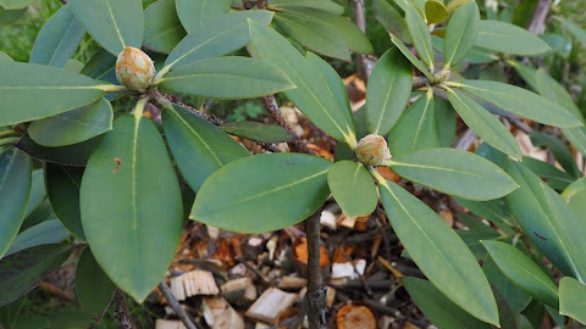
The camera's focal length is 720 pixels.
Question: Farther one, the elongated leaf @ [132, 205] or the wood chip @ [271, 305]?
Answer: The wood chip.

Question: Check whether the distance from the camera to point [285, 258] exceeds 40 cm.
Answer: Yes.

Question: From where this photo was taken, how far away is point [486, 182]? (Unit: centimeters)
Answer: 45.8 cm.

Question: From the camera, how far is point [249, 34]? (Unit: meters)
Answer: 0.475 m.

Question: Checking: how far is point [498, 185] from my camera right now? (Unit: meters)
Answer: 0.455 m.

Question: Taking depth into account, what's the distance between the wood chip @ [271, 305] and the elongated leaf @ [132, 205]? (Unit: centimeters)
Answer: 41.3 cm.

